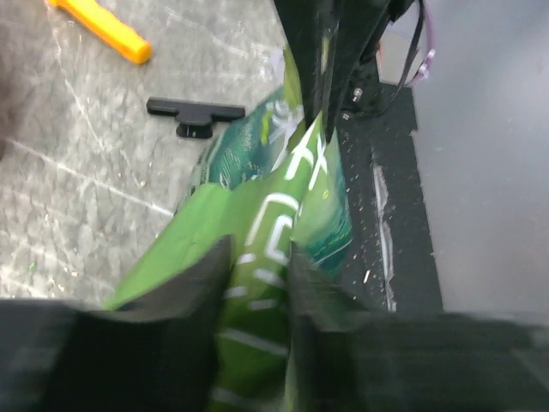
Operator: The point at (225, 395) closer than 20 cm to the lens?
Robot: Yes.
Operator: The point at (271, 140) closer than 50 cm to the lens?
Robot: Yes.
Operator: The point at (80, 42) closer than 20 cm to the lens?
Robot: No.
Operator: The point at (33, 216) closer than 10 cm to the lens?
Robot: No.
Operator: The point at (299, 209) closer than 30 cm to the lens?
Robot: Yes.
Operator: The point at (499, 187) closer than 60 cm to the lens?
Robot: Yes.
